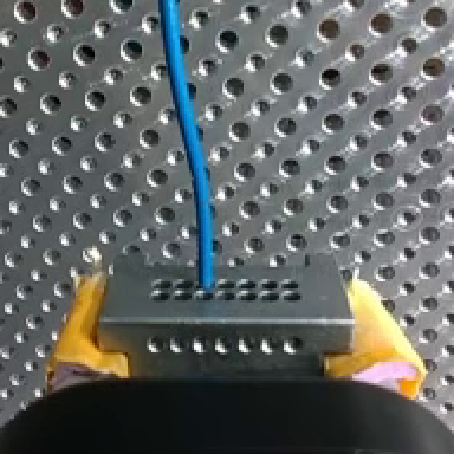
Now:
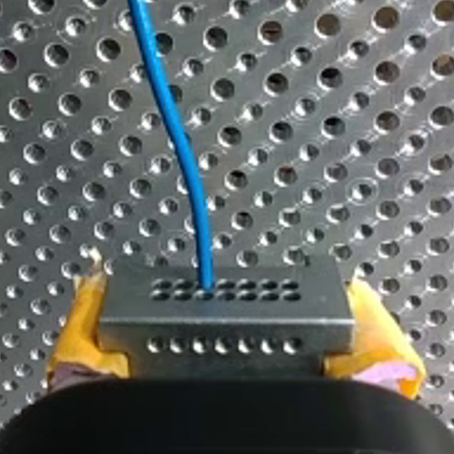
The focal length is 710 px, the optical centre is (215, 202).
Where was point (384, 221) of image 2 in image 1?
[425, 244]
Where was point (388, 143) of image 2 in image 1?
[432, 175]
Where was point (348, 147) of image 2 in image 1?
[396, 178]
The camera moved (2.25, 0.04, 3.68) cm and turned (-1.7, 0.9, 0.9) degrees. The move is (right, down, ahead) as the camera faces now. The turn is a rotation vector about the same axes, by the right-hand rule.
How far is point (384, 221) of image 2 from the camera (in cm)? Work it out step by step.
Match in image 1: (425, 244)
Lens distortion: small
Without the rotation = (425, 244) rotated by (1.7, -0.9, -0.9) degrees = (413, 220)
Disparity in x = 413 − 384 = 29 px
Pixels from centre = 413 − 215 = 198 px
Depth = (focal length × move right − pixels from centre × move ahead) / disparity = (710 × 2.25 − 198 × 3.68) / 29 = (1597.5 − 728.64) / 29 = 868.86 / 29 = 30.0 cm
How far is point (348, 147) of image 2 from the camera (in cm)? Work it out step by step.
Match in image 1: (396, 178)
Lens distortion: small
Without the rotation = (396, 178) rotated by (1.7, -0.9, -0.9) degrees = (384, 154)
Disparity in x = 384 − 348 = 36 px
Pixels from centre = 384 − 215 = 169 px
Depth = (focal length × move right − pixels from centre × move ahead) / disparity = (710 × 2.25 − 169 × 3.68) / 36 = (1597.5 − 621.92) / 36 = 975.58 / 36 = 27.1 cm
